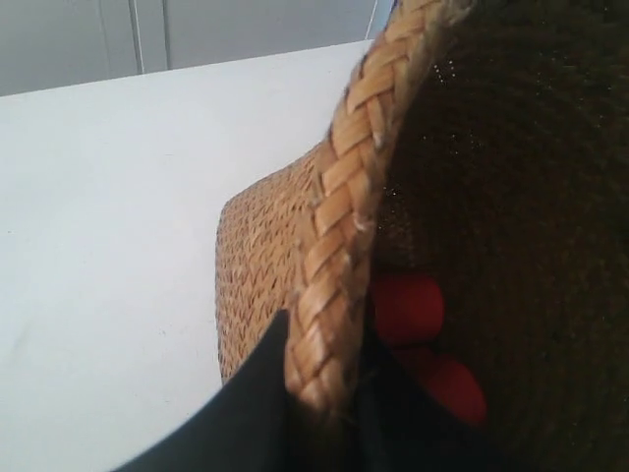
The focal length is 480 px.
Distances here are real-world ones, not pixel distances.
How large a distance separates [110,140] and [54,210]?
0.117 metres

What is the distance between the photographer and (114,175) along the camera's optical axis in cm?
53.9

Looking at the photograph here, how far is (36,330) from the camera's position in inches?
16.22

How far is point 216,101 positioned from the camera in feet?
2.127

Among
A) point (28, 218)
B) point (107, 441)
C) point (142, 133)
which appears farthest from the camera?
point (142, 133)

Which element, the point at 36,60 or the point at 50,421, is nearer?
the point at 50,421

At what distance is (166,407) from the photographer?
0.385 m

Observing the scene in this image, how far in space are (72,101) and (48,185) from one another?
146 mm

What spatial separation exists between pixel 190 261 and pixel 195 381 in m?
0.122

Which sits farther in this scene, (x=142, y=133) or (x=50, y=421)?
(x=142, y=133)

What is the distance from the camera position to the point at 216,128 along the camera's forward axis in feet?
2.011

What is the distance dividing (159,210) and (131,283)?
9.2 cm

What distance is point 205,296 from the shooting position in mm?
455

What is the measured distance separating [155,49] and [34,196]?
0.292 meters

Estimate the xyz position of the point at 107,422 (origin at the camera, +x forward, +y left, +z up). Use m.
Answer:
(0.372, 0.156, -0.158)

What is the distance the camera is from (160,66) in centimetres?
71.3

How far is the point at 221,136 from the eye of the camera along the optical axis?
0.604 m

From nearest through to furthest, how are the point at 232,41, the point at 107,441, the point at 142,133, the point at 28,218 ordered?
the point at 107,441 < the point at 28,218 < the point at 142,133 < the point at 232,41

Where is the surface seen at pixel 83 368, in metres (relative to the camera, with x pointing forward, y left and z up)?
(0.397, 0.186, -0.125)

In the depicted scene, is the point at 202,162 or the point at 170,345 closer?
the point at 170,345

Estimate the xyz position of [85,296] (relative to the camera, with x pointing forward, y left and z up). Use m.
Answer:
(0.439, 0.205, -0.074)

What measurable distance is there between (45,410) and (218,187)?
0.270 meters

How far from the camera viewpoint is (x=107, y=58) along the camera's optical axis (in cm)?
66.3
